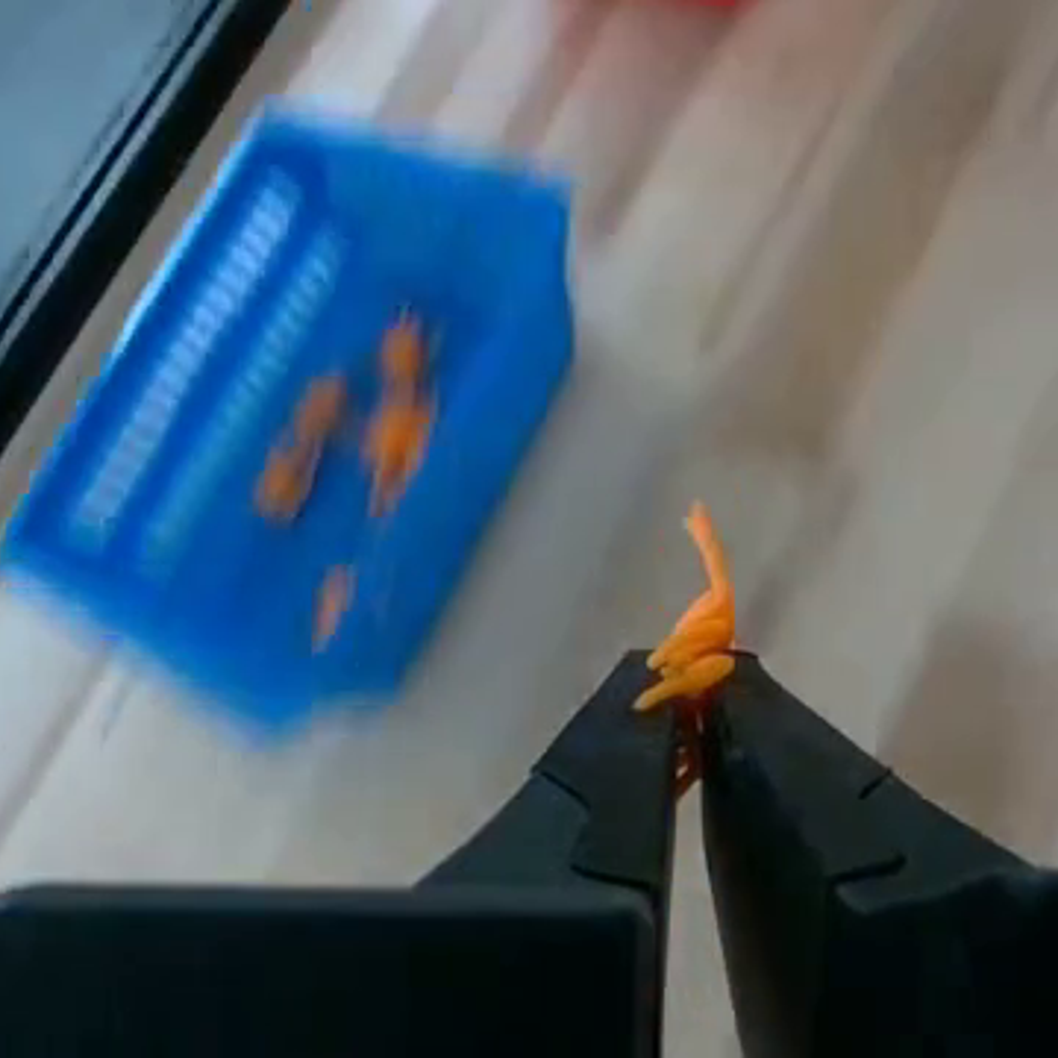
Q1. If air were blown at the blue basket near 354,230 from the outside inward toward the photo's middle, which way would the blue basket near 354,230 be pushed, left or right?
A1. right

Q2. To fix the centring error on the orange spider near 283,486, should the camera be rotated right or left?
A2. left

